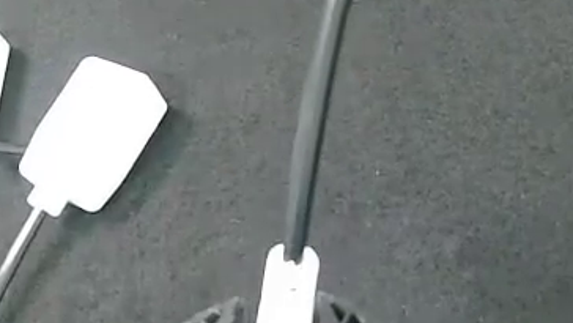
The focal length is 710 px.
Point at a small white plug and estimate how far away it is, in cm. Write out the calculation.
Location: (101, 122)
Endpoints: (45, 210), (132, 69)
Size in the image = √((132 - 45)² + (210 - 69)²) = 166 px
True size ≈ 5.5 cm
Distance from the camera = focal length · true size / size in the image = 710 · 5.5 / 166 = 23.5 cm
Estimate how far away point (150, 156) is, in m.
0.252
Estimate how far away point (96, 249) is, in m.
0.242
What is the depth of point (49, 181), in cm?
23.6
